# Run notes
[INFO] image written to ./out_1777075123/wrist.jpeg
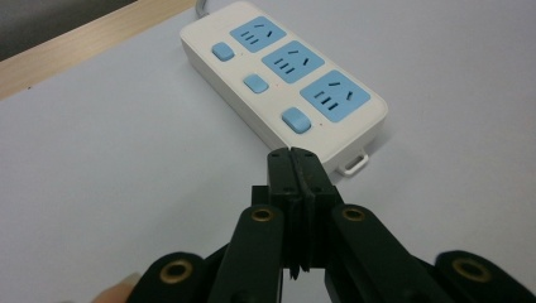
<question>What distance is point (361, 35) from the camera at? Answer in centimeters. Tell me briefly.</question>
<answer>Point (361, 35) sits 25.8cm from the camera.</answer>
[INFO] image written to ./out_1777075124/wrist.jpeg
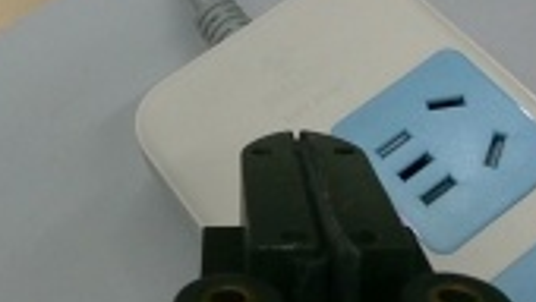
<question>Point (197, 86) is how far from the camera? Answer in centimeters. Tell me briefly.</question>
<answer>Relative to the camera, point (197, 86) sits at a depth of 14.9cm.</answer>
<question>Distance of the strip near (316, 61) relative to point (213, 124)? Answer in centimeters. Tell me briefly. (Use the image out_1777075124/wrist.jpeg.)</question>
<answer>A straight line from point (213, 124) to the strip near (316, 61) would be 2.6cm long.</answer>
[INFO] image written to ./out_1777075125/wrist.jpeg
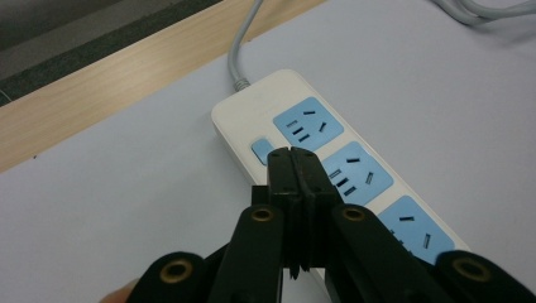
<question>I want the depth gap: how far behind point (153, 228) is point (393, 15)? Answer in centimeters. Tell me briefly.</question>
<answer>Measured from the camera, point (393, 15) sits behind point (153, 228) by 8.3cm.</answer>
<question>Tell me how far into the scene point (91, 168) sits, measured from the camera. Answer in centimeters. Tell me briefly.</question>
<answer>Relative to the camera, point (91, 168) sits at a depth of 20.3cm.</answer>
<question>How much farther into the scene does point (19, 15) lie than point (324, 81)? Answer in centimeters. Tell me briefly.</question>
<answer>Compared with point (324, 81), point (19, 15) is farther from the lens by 111.1cm.</answer>
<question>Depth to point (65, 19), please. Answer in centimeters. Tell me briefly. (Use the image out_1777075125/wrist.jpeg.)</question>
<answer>Along the camera's viewing axis, point (65, 19) is 131.8cm out.</answer>
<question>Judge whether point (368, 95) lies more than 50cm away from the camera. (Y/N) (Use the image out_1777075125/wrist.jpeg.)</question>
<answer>N.</answer>
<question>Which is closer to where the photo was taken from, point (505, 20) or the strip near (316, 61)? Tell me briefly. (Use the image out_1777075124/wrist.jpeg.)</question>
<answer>For point (505, 20) versus the strip near (316, 61), closer to the camera is the strip near (316, 61).</answer>
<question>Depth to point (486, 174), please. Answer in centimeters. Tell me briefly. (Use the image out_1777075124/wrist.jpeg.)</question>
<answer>The distance between the lens and point (486, 174) is 13.3cm.</answer>
